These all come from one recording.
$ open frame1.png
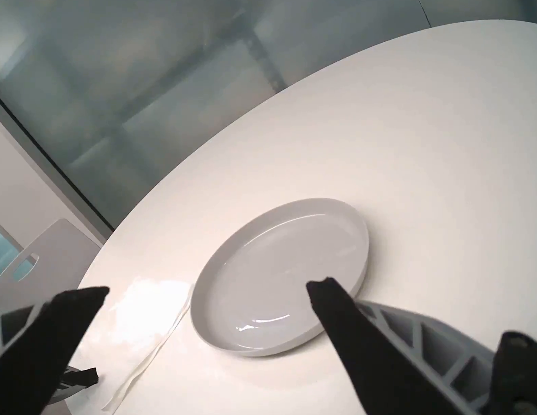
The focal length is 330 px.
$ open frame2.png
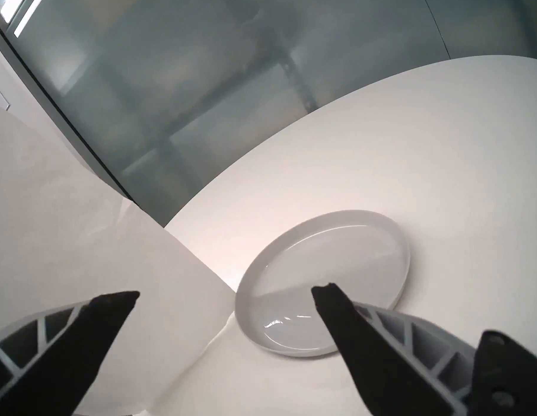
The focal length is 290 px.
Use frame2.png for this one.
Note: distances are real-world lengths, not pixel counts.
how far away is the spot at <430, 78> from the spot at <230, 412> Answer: 70.3 centimetres.
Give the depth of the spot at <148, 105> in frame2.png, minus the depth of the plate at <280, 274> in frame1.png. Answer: 75.1 centimetres.
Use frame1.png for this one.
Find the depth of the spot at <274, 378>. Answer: 23.7 centimetres.
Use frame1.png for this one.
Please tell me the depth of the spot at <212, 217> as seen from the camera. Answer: 51.1 centimetres.
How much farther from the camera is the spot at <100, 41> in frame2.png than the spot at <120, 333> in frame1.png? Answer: 57.1 centimetres.
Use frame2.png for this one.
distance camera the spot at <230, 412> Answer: 22.4 centimetres.
